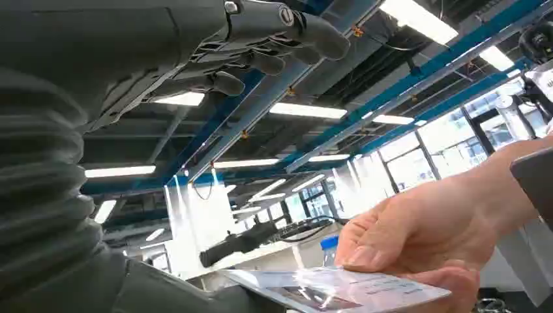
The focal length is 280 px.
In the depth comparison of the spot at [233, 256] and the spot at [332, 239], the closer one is the spot at [332, 239].
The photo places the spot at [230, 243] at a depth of 692 mm.
